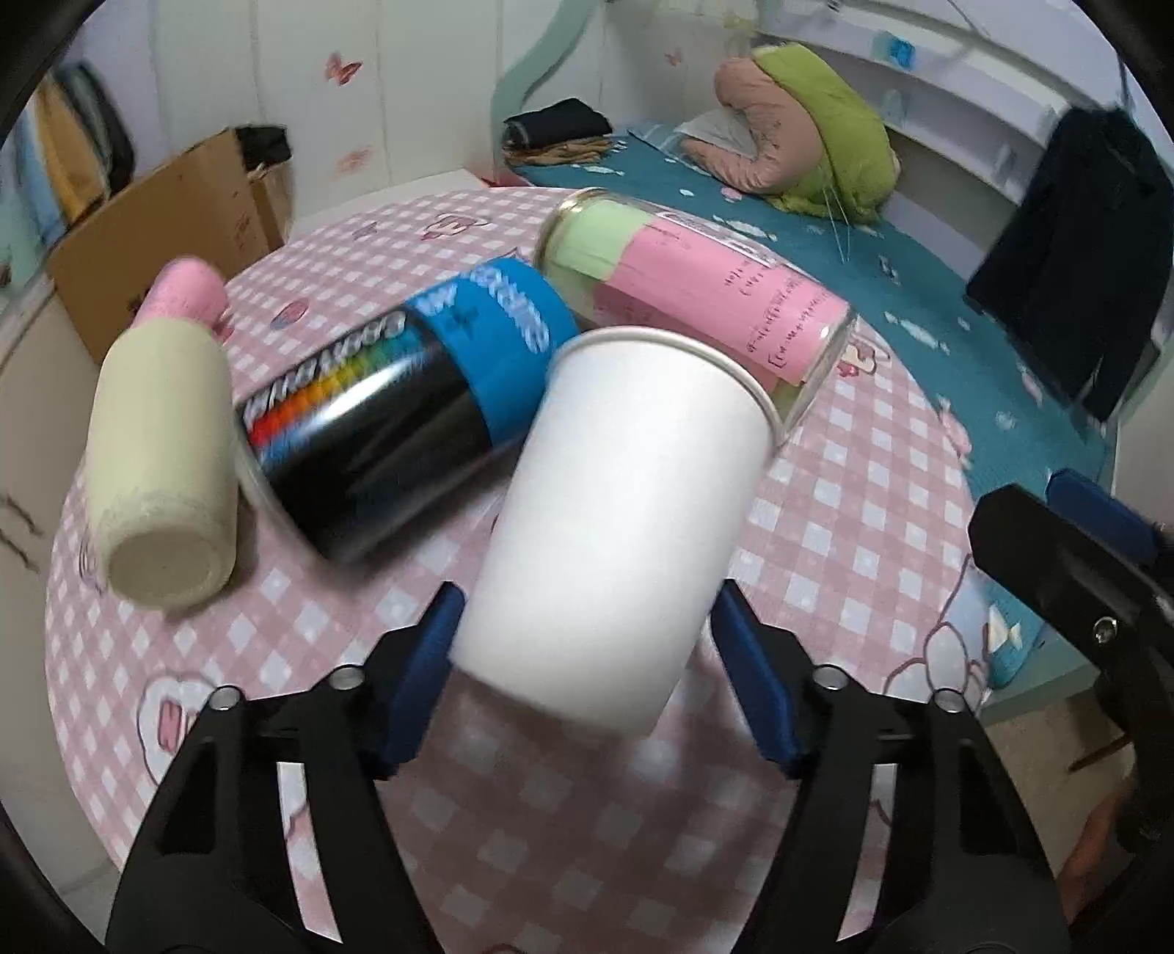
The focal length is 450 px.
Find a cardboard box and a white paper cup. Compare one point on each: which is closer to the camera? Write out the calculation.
Cardboard box: pixel (271, 183), depth ≈ 82.9 cm
White paper cup: pixel (654, 439), depth ≈ 9.5 cm
Comparison: 9.5 < 82.9
Closer to the camera: white paper cup
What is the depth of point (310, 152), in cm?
95.7
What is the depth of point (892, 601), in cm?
14.0
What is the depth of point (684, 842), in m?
0.096
